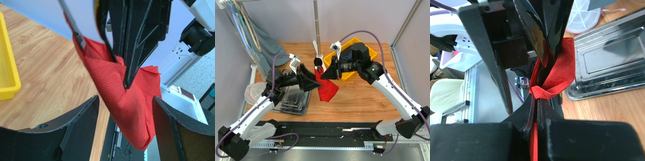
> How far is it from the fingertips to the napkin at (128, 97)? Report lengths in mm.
Approximately 11 millimeters.
